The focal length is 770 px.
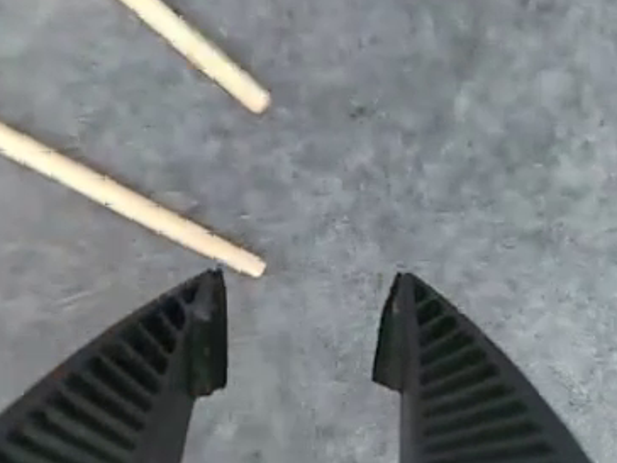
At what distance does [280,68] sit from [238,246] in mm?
46

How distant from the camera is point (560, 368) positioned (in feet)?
0.731

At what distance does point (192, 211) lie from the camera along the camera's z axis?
195mm

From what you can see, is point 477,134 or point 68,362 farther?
point 477,134

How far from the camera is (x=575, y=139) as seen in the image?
8.24 inches

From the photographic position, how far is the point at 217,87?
0.189 meters

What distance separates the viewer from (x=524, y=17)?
0.200 metres

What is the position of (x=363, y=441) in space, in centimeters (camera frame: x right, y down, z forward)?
(1.5, 5.7, 21.7)

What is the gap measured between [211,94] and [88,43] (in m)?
0.032

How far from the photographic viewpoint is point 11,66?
17.9 centimetres

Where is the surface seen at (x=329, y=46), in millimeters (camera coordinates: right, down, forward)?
(5, -47, 192)

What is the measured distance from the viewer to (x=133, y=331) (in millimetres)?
117

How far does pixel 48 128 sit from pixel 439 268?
10.8 centimetres

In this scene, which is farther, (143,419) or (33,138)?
(33,138)

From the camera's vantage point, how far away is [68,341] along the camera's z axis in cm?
19.6

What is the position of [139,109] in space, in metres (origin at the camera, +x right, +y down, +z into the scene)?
(-0.042, -0.030, 0.187)

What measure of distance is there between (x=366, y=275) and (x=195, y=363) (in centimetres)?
9.2

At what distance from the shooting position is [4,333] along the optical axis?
19.3 centimetres

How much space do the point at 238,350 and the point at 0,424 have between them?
11.2 centimetres

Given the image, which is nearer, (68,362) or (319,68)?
(68,362)

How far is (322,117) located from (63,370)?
10.8 centimetres
